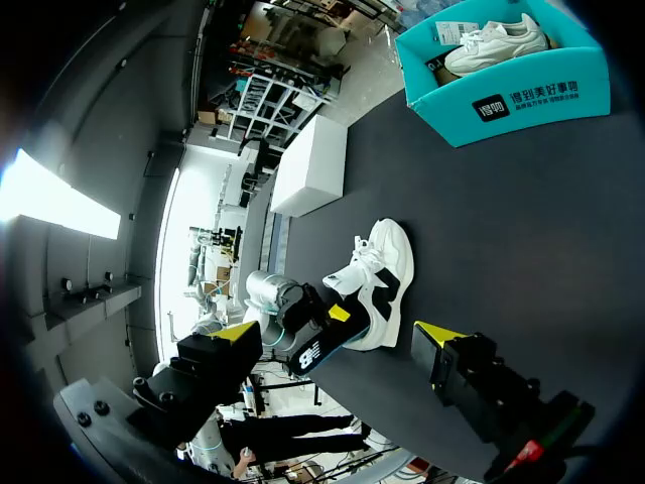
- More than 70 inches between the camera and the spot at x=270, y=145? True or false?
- True
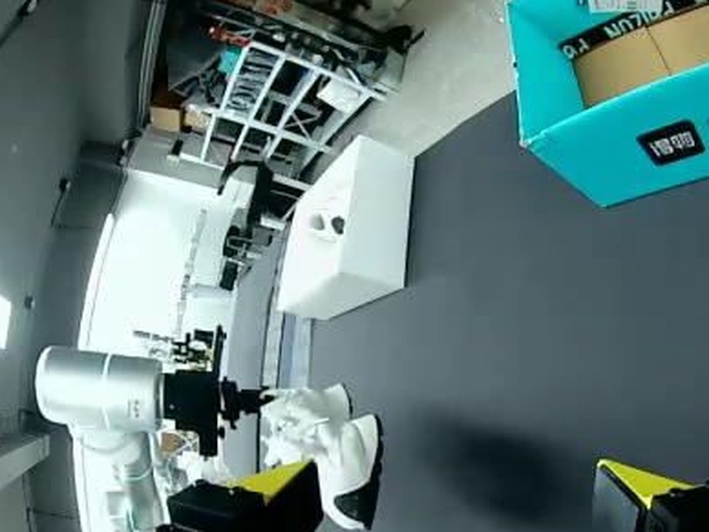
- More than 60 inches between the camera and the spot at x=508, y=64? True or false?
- True
